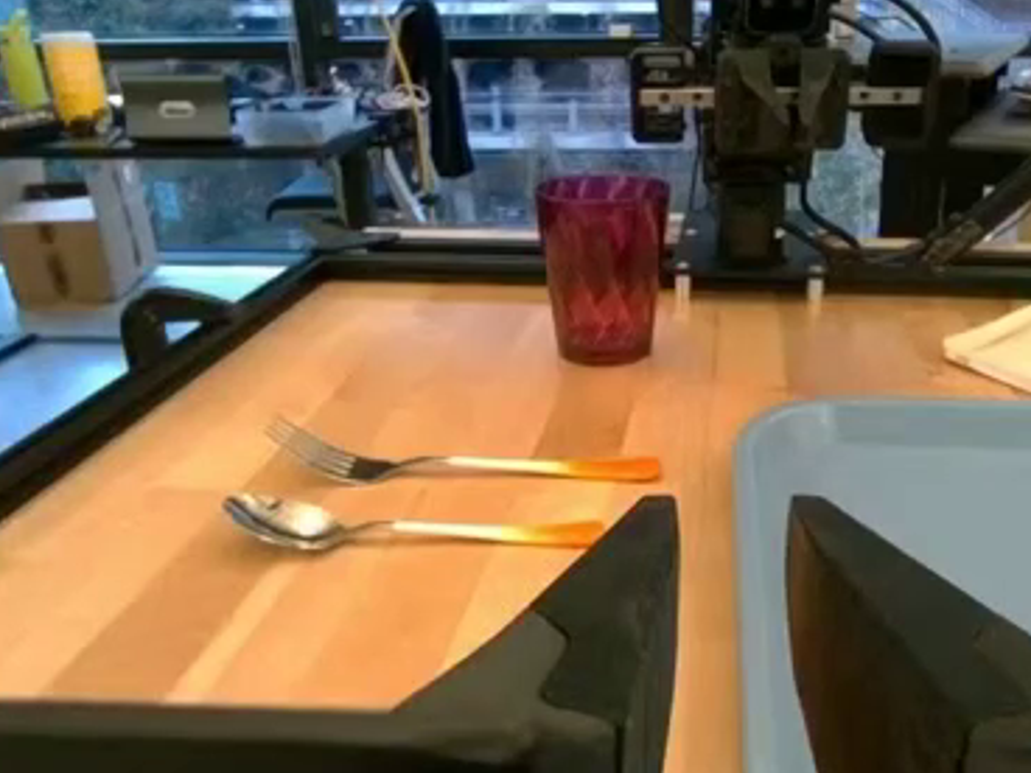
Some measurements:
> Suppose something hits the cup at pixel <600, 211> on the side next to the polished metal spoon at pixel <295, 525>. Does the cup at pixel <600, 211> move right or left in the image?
Right
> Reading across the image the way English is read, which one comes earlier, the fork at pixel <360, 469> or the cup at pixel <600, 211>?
The fork
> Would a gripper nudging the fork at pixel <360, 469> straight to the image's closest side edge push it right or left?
Left
